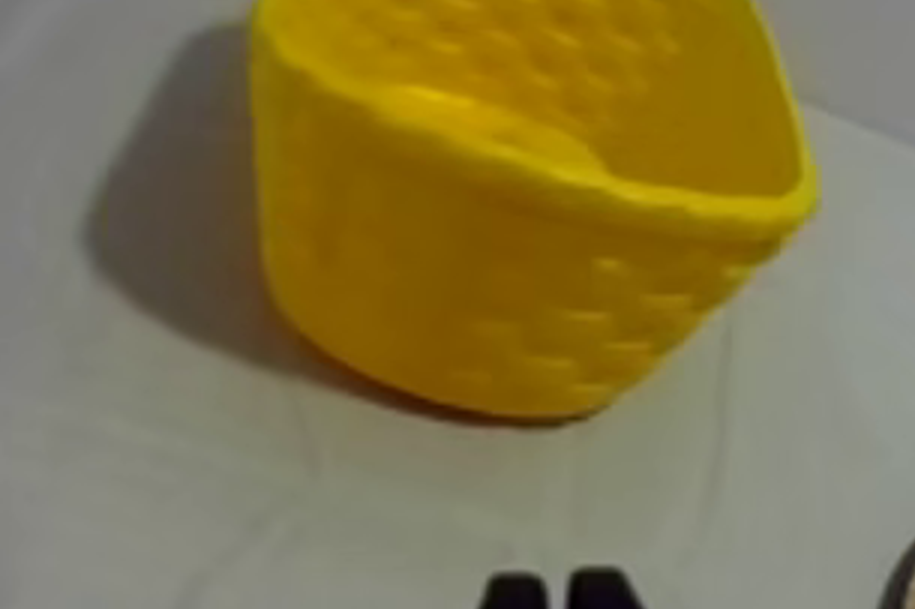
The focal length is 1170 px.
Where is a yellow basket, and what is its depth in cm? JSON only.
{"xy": [544, 217], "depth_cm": 32.6}
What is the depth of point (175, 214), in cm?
43.6
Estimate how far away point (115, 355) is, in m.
0.373
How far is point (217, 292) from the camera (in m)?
0.413
